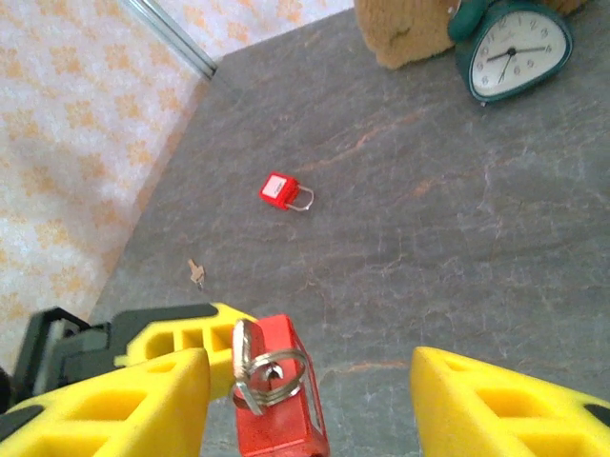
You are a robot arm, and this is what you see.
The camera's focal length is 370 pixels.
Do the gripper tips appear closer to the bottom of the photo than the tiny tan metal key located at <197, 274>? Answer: Yes
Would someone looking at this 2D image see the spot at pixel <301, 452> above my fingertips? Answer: No
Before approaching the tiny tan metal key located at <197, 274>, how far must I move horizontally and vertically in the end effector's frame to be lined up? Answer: Left by 15.3 centimeters, down by 21.3 centimeters
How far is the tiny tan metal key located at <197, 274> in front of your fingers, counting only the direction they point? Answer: 36.3 centimeters
